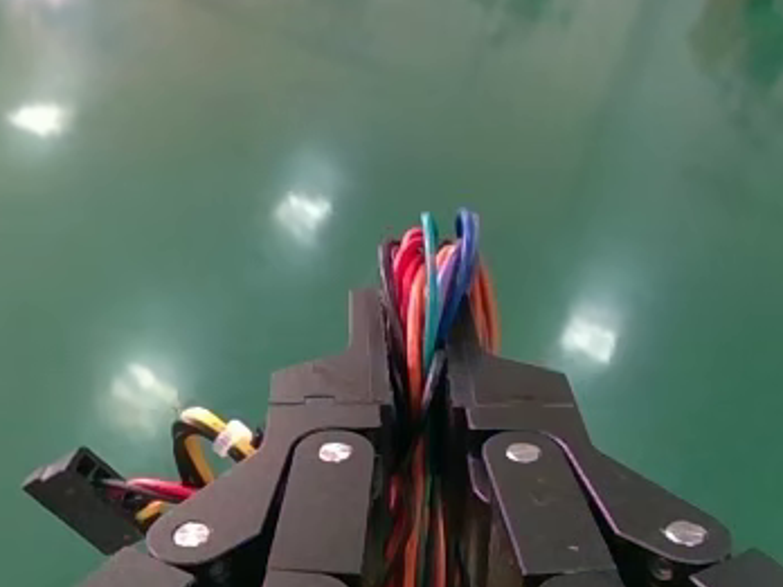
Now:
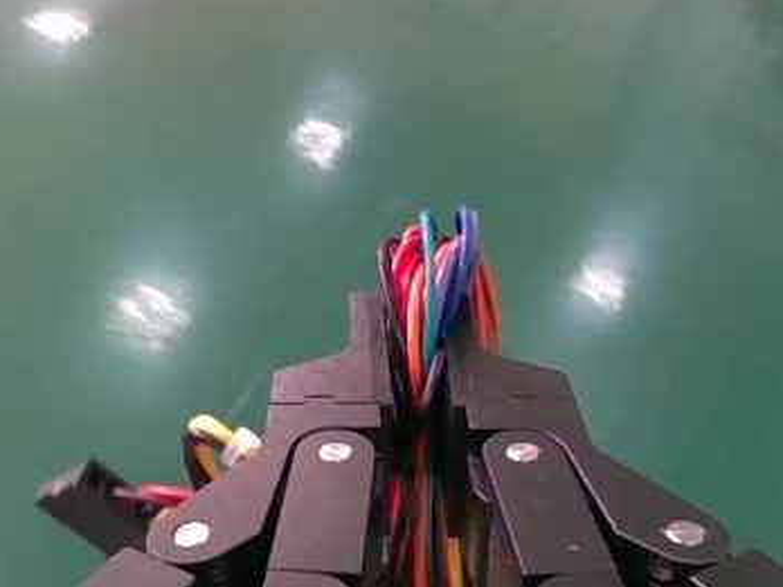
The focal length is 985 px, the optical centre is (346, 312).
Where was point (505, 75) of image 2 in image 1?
[474, 140]
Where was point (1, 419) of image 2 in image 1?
[3, 498]
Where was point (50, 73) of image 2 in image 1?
[35, 164]
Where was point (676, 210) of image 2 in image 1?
[648, 258]
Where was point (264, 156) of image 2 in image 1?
[244, 233]
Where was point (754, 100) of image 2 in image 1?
[717, 148]
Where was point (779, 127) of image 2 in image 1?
[743, 172]
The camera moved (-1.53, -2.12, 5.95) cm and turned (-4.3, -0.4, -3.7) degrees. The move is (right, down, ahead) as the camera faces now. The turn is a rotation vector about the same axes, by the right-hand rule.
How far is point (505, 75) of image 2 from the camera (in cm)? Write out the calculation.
Match in image 1: (474, 140)
Lens distortion: small
Corrected for the turn = (474, 140) rotated by (4.3, 0.4, 3.7) degrees = (497, 72)
Parallax in x = 497 - 505 = -8 px, too small to triangulate
Depth ≈ 267.6 cm
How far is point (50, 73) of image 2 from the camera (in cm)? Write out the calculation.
Match in image 1: (35, 164)
Lens distortion: small
Corrected for the turn = (35, 164) rotated by (4.3, 0.4, 3.7) degrees = (51, 68)
Parallax in y = 68 - 73 = -5 px, too small to triangulate
Depth ≈ 218.4 cm
